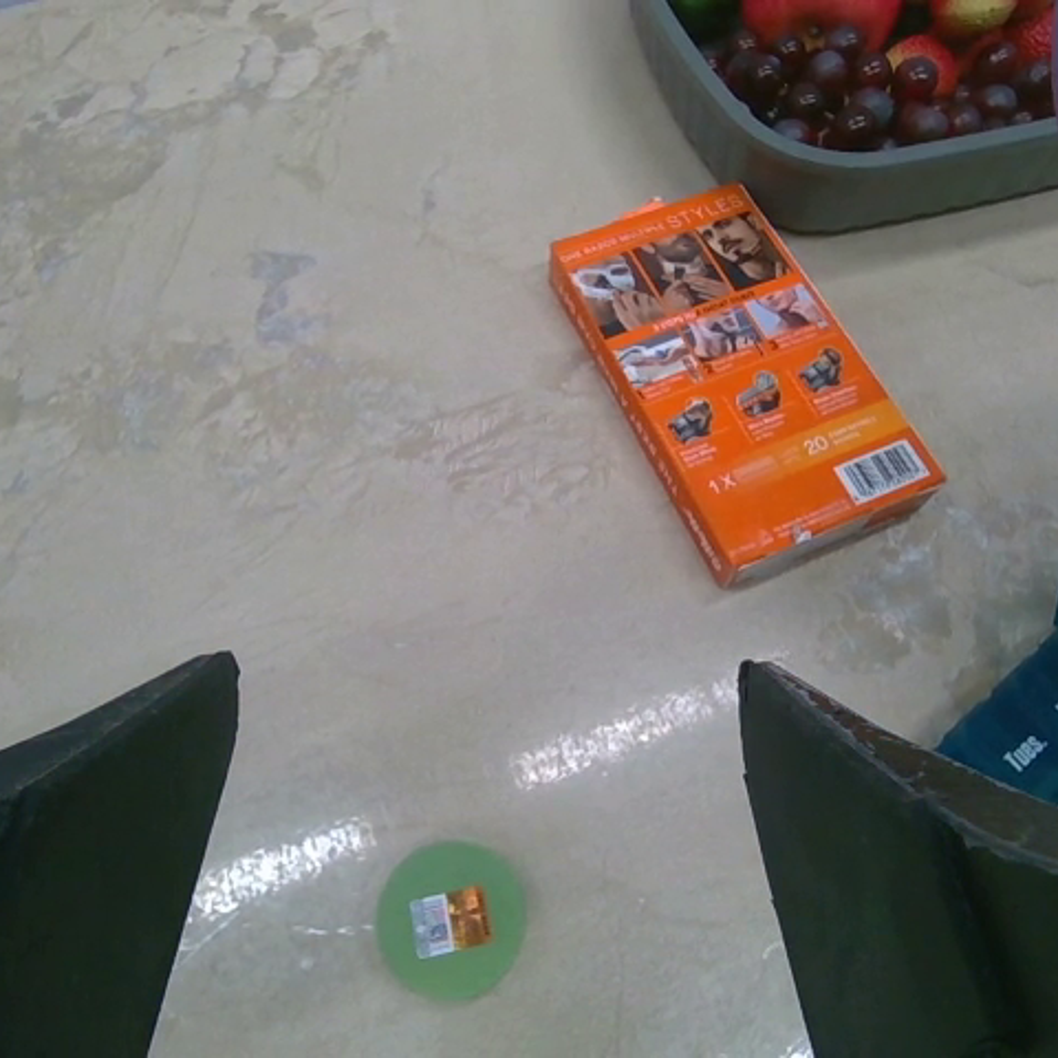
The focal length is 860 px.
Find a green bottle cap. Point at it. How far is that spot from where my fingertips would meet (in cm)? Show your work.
Where the fingertips would meet: at (484, 678), depth ~ 14.8 cm
Green bottle cap: at (452, 915), depth ~ 28.5 cm
Ahead = object depth - fingertip depth = 28.5 - 14.8 = 13.7 cm
Right of the fingertips ~ -1.8 cm
Down from the fingertips ~ 10.2 cm
Total distance = sqrt(ahead**2 + right**2 + down**2) = sqrt(13.7**2 + (-1.8)**2 + 10.2**2) = 17.2 cm
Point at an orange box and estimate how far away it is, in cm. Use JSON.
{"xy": [779, 446], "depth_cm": 34.8}
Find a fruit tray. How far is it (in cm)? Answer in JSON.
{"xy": [814, 188], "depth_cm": 38.2}
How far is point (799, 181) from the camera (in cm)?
38.0
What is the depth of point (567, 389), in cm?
38.8
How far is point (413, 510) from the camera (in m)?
0.363
